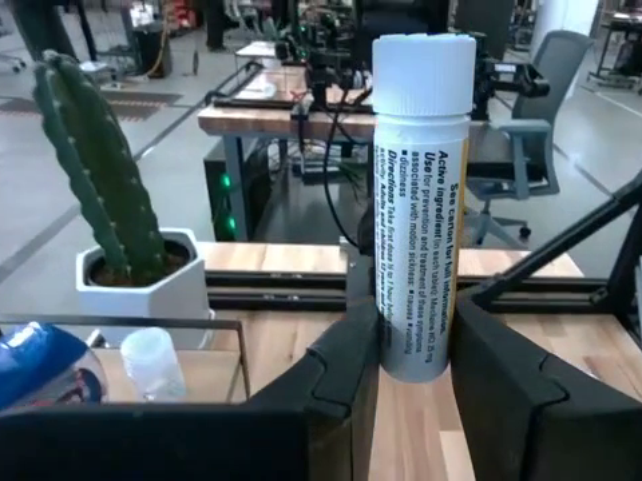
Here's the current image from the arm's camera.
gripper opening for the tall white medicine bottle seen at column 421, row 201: 18 millimeters.
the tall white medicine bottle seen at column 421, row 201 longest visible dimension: 74 millimeters.
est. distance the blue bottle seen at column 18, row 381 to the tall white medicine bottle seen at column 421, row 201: 281 millimeters.
